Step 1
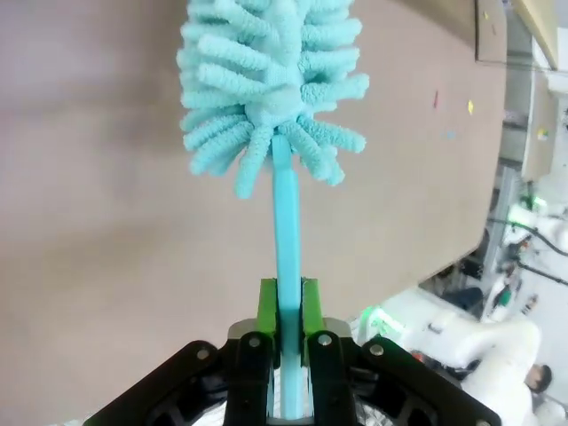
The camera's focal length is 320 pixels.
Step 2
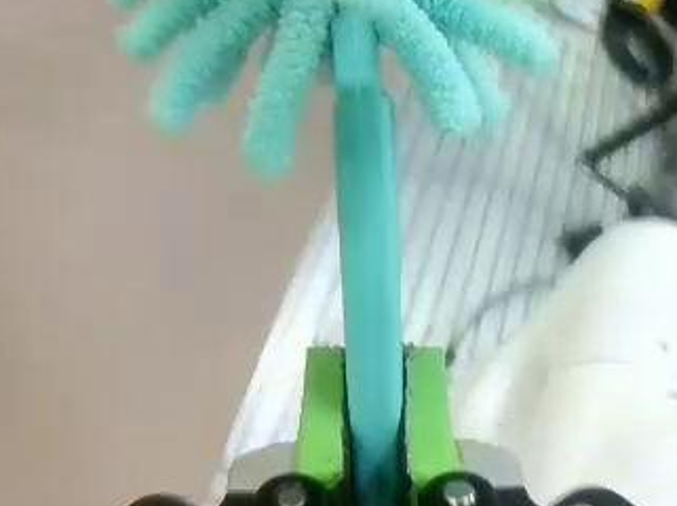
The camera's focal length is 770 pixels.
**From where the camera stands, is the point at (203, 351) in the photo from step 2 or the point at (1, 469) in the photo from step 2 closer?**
The point at (1, 469) in the photo from step 2.

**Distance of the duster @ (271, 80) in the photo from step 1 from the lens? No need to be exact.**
10 centimeters.

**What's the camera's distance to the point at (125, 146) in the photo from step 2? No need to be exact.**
58 centimeters.

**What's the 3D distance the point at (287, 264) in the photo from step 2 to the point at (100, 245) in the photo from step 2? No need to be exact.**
15 centimeters.

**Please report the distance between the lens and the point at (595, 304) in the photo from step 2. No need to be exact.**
44 centimeters.

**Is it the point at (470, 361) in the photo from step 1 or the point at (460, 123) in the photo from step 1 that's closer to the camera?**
The point at (460, 123) in the photo from step 1.

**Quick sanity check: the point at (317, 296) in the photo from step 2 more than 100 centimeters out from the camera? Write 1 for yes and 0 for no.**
0

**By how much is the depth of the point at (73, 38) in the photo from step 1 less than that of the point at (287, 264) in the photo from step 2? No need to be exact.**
46 centimeters.

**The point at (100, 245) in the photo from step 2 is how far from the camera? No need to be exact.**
55 centimeters.

